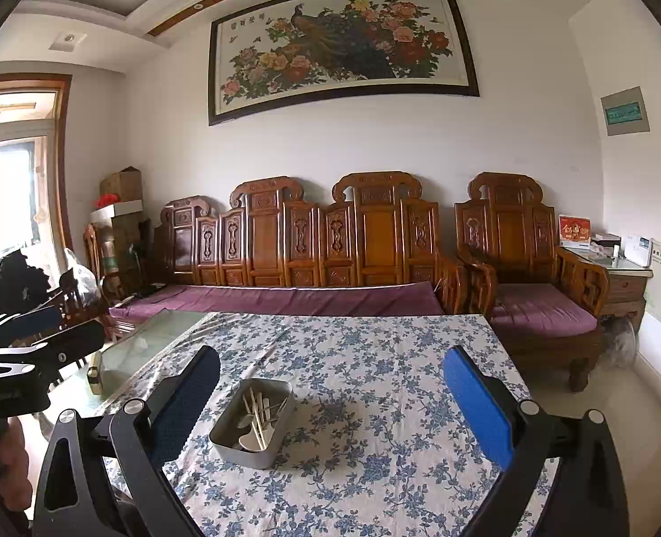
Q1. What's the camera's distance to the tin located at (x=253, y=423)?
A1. 1.5 ft

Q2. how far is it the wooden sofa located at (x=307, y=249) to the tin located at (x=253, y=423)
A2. 4.1 ft

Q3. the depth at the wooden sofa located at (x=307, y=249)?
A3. 5.4 ft

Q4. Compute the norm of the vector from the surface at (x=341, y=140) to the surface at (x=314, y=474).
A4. 5.3 ft

